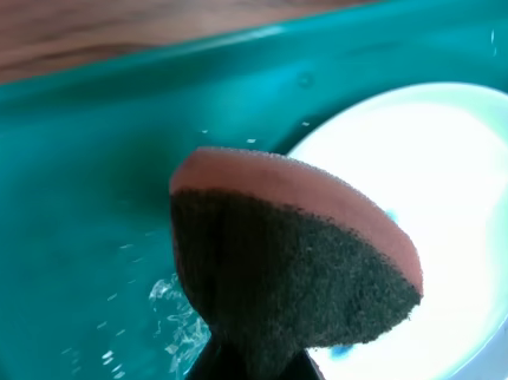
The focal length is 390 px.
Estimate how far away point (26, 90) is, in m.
0.131
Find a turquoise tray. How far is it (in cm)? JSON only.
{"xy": [28, 163], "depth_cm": 14.9}
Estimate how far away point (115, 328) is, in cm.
17.8
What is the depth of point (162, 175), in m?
0.162
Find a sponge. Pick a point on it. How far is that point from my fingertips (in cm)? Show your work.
Where the fingertips would meet: at (256, 349), depth ≈ 9.5 cm
Sponge: at (299, 269), depth ≈ 6.9 cm
Forward = object depth - fingertip depth = 6.9 - 9.5 = -2.6 cm
Right of the fingertips ≈ 0.8 cm
Down from the fingertips ≈ -2.4 cm
Straight-line distance = sqrt(forward^2 + right^2 + down^2) = sqrt((-2.6)^2 + 0.8^2 + (-2.4)^2) = 3.6 cm
